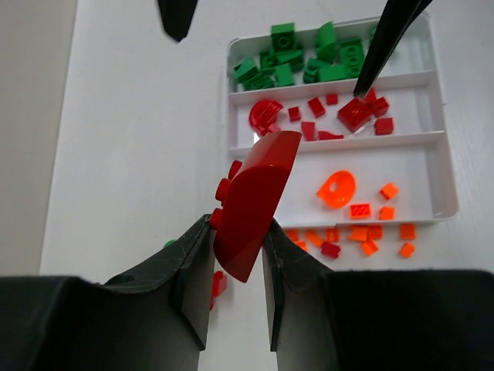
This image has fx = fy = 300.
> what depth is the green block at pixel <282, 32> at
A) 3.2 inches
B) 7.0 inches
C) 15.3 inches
C)
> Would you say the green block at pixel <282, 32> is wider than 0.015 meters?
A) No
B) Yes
B)
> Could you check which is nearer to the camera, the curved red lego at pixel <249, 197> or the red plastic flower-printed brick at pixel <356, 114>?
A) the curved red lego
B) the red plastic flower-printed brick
A)
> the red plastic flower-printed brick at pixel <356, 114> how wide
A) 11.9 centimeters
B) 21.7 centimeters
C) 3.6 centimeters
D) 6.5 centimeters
C)
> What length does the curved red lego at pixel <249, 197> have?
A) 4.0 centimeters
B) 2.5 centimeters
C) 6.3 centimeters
C)
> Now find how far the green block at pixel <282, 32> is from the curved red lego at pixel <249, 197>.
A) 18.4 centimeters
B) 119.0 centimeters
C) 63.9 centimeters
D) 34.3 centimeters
D)
